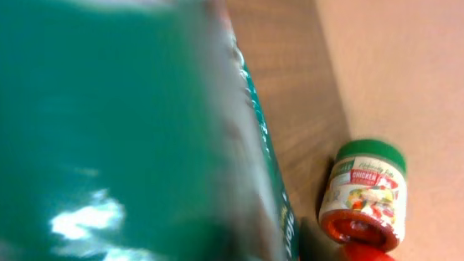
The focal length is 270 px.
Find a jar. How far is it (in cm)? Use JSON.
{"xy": [362, 215], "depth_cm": 20.7}
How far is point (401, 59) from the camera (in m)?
0.305
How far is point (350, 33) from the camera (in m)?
0.323
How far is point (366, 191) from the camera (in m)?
0.213
